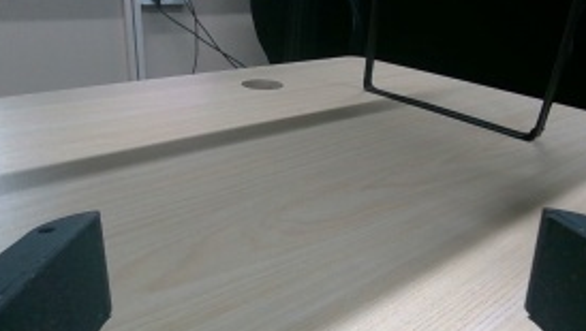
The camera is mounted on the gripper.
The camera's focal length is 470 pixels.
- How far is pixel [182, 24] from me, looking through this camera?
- 186 centimeters
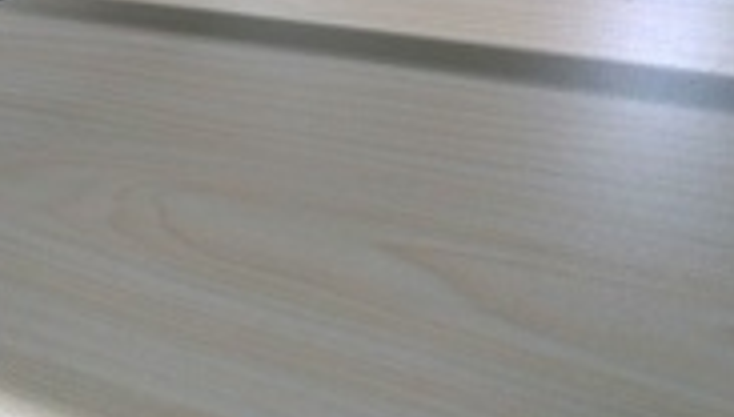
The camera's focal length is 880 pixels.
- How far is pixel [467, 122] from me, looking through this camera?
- 32 centimeters
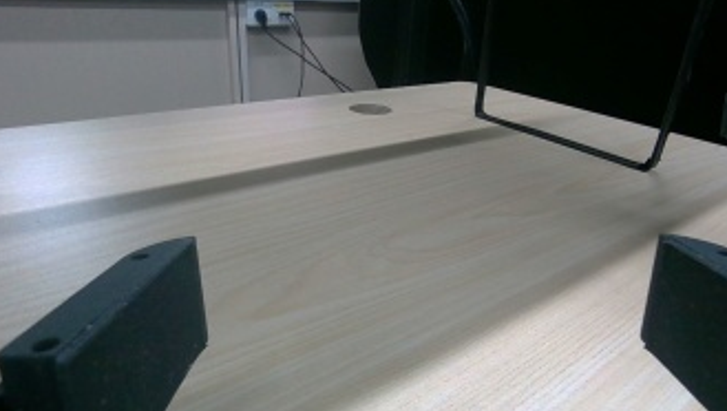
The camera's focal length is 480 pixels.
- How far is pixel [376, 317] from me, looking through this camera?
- 21 centimeters
